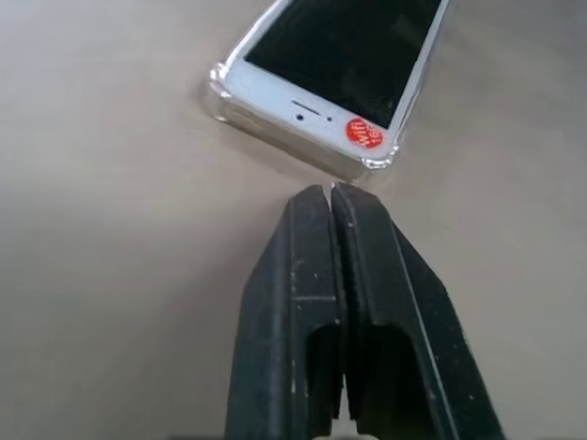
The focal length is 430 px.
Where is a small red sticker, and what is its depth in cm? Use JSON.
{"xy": [362, 133], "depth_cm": 11.5}
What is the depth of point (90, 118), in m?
0.11
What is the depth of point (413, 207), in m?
0.12
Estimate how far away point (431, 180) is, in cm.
12.6
